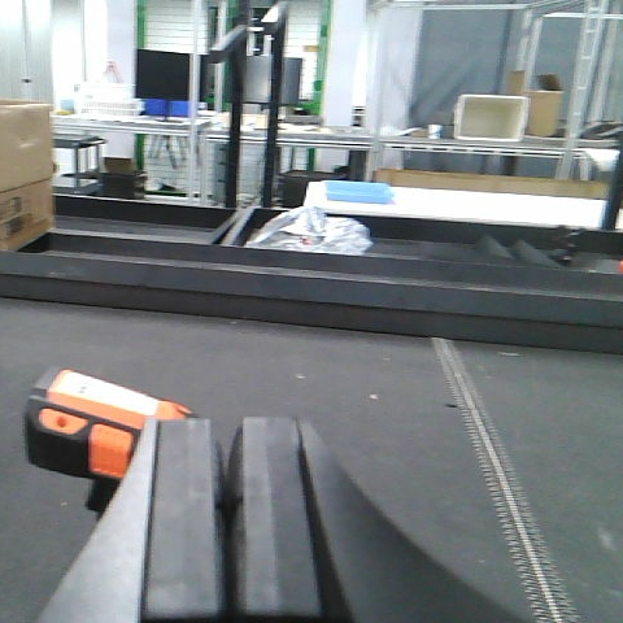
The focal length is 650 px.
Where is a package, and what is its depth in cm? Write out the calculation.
Location: (305, 227)
Edge pixels: (265, 225), (369, 234)
Span in the image = √((369 − 265)² + (234 − 225)²) = 104 px
Physical span ≈ 27.1 cm
Distance = focal length × physical span / span in the image = 650 × 27.1 / 104 = 169.4 cm
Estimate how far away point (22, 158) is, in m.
1.124
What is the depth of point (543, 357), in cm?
88.8
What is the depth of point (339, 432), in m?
0.688
